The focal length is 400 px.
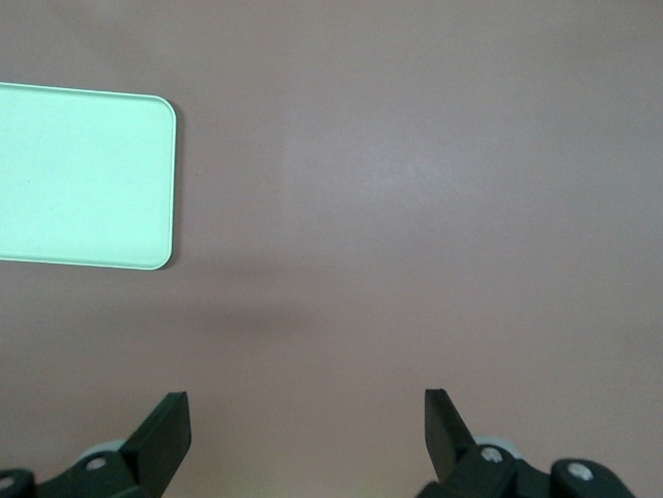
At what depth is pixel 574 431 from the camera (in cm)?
67.8

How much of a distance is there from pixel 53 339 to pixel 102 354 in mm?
80

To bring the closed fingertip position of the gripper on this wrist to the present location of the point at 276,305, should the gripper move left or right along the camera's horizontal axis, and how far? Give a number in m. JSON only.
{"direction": "left", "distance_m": 0.082}

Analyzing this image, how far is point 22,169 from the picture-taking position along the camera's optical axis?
0.61 m

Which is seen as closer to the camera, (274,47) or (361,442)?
(274,47)

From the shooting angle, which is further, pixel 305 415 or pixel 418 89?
pixel 305 415

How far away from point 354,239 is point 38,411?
1.932 ft

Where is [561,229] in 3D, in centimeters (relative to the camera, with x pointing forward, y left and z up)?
(64.2, -36.8, 3.4)

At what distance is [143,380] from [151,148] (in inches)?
14.61

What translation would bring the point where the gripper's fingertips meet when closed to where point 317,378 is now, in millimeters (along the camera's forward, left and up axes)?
(494, 16, -149)

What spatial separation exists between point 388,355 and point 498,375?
0.19 m

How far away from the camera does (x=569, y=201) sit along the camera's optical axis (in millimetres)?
638

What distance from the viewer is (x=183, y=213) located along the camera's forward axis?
0.63 meters

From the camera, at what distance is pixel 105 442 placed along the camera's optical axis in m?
0.66

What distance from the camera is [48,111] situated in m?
0.60

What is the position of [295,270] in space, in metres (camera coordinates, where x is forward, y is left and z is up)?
(0.639, 0.061, -0.031)

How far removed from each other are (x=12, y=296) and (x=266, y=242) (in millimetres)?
414

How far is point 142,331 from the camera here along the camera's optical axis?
64.3 centimetres

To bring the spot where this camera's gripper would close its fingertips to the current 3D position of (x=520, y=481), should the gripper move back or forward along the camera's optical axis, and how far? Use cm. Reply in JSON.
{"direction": "back", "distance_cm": 6.6}

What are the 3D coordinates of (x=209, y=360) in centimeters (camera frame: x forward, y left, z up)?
(65.0, 20.2, -17.9)

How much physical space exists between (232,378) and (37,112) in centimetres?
50.7

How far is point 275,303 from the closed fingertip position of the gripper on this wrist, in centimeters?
48.8

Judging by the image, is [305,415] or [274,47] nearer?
[274,47]

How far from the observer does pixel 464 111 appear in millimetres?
620

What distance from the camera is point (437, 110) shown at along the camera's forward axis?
61.9 cm
